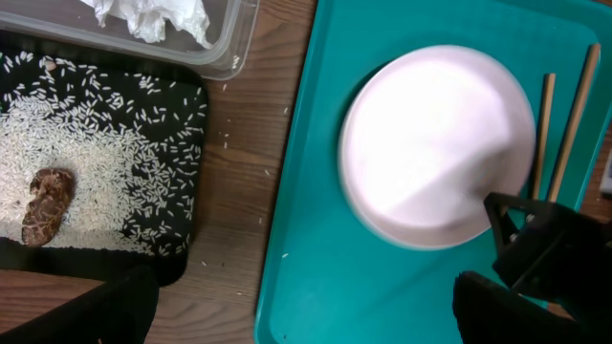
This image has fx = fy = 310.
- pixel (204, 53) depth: 27.1cm
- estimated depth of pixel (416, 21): 28.6cm
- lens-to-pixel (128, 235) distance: 29.2cm
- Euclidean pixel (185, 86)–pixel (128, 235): 15.0cm
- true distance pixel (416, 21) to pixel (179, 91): 22.6cm
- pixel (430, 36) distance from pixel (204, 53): 20.8cm
